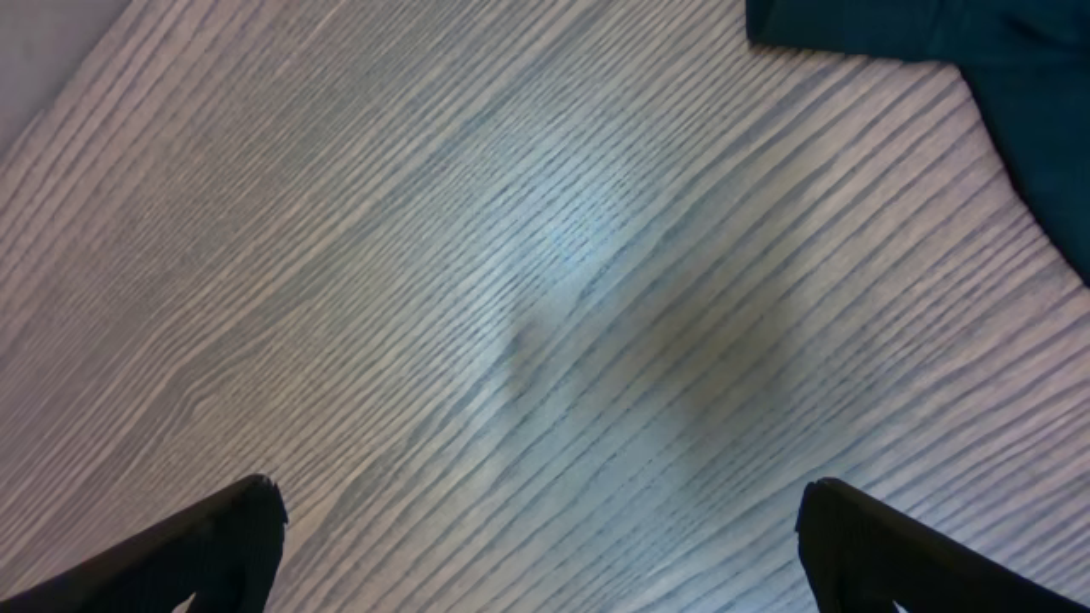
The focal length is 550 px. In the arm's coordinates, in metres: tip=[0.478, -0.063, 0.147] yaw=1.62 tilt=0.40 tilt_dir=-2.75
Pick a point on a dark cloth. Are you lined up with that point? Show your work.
Dark cloth: at (1015, 41)
Going straight down, the gripper lands at: (590, 364)
Error right in the picture ≈ 0.161 m
Error up in the picture ≈ 0.129 m
Picture right, in the arm's axes = (cos(yaw), sin(yaw)) = (cos(1.62), sin(1.62)) = (-0.049, 0.999)
Picture up, in the arm's axes = (-sin(yaw), cos(yaw)) = (-0.999, -0.049)
Move = error right × picture right + error up × picture up = 0.161 × (-0.049, 0.999) + 0.129 × (-0.999, -0.049) = (-0.137, 0.155) m
New position = tip + move = (0.478, -0.063) + (-0.137, 0.155) = (0.341, 0.092) m
Length of the move = √((-0.137)² + 0.155²) = 0.207 m
Lined up (within 0.02 m)? 0.207 ≥ 0.02, so no
